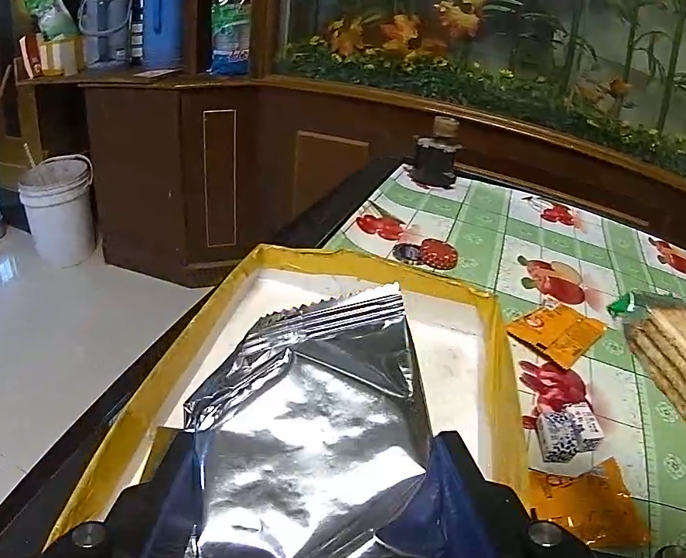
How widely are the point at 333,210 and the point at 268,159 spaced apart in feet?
3.371

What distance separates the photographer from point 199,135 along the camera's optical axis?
4.504 feet

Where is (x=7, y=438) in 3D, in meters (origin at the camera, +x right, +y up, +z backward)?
(-0.891, -0.409, -0.986)

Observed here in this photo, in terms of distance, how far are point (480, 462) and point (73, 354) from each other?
4.531ft

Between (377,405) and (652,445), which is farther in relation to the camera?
(652,445)

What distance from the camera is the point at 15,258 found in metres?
1.680

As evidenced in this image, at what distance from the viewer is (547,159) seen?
1202 mm

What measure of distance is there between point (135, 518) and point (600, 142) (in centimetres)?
140.4

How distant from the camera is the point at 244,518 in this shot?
8.9 centimetres

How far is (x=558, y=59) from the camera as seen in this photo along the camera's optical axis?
3.732 ft

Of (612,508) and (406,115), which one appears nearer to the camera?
(612,508)

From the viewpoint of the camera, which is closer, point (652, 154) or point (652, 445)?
point (652, 445)

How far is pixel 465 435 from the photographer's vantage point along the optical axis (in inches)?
10.66

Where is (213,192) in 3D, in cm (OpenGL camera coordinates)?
(-41.4, 28.5, -149.1)

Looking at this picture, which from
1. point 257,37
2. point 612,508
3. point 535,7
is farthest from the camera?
point 257,37

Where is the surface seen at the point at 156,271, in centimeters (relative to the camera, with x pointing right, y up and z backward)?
(-67.2, 3.5, -163.6)

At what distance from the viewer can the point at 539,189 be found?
124.3cm

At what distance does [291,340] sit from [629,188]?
135.0 cm

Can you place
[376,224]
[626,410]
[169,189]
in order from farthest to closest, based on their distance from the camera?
1. [169,189]
2. [376,224]
3. [626,410]

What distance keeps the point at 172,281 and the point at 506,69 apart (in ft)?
4.272

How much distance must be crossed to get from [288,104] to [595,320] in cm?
118.1

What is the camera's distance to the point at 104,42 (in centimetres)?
128.8

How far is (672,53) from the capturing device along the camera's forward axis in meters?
1.006
